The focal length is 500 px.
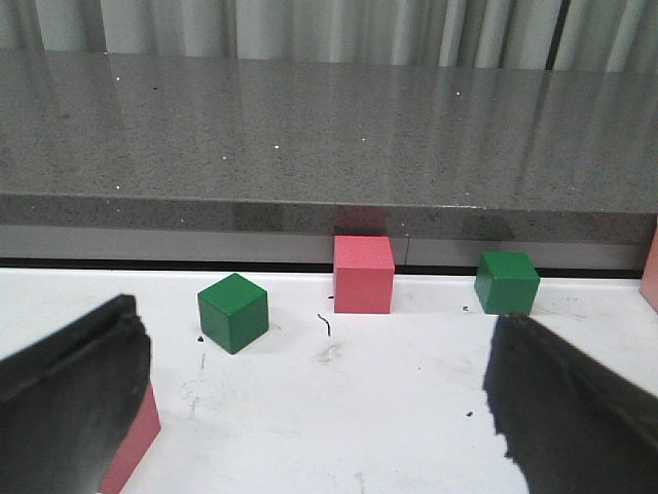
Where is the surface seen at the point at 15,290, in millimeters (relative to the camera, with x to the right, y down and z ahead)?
(-336, 71, 545)

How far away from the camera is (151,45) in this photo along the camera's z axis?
1.08m

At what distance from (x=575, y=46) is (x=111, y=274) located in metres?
1.00

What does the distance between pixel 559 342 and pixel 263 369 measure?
0.40m

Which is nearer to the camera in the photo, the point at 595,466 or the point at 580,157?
the point at 595,466

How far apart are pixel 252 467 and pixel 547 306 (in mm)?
355

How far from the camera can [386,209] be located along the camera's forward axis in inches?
21.44

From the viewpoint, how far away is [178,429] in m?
0.41

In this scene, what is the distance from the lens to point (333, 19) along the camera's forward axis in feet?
3.35

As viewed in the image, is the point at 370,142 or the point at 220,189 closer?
the point at 220,189

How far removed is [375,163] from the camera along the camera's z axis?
63.5cm

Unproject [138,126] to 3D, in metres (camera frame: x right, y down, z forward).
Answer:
(-0.269, -0.137, 0.711)

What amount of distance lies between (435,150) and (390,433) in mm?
388

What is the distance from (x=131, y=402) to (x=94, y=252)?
21.12 inches

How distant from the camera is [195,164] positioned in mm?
613

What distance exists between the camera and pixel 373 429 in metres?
0.41

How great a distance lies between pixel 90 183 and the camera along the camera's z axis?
1.835ft

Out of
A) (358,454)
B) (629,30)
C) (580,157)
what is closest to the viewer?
(358,454)

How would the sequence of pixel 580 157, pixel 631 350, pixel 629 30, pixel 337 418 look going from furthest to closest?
1. pixel 629 30
2. pixel 580 157
3. pixel 631 350
4. pixel 337 418

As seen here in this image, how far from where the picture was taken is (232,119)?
749 mm

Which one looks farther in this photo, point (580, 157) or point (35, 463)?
point (580, 157)

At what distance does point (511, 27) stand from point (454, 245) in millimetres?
697

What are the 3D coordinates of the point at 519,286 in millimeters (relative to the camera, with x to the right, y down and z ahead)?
(195, 64, 520)
